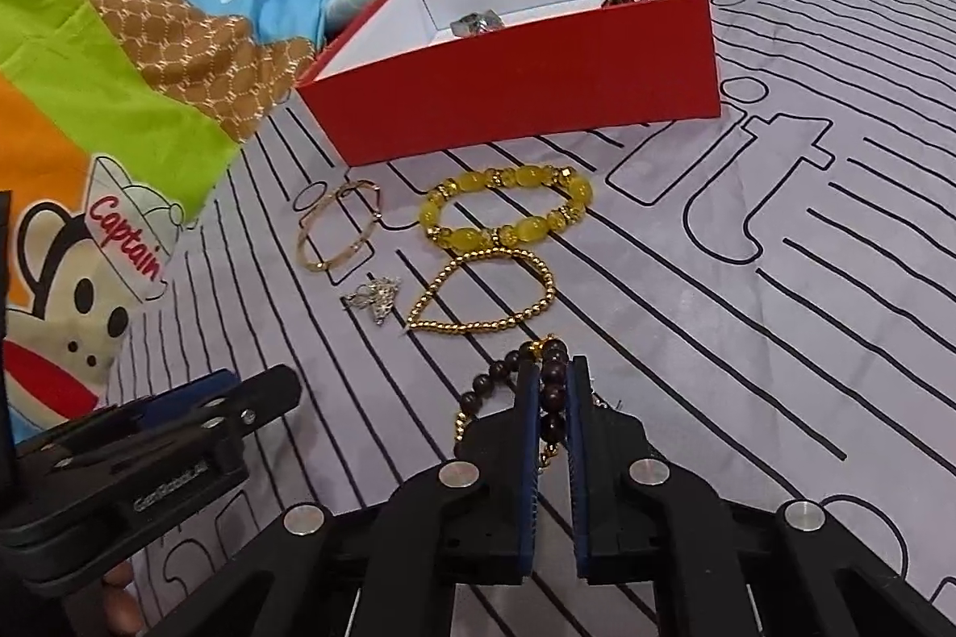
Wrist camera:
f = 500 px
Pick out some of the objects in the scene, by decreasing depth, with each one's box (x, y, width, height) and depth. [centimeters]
silver jewelry piece: [450, 10, 54, 28]; 36.7 cm
silver jewelry piece: [341, 277, 59, 49]; 22.1 cm
yellow beaded bracelet: [419, 164, 175, 90]; 22.0 cm

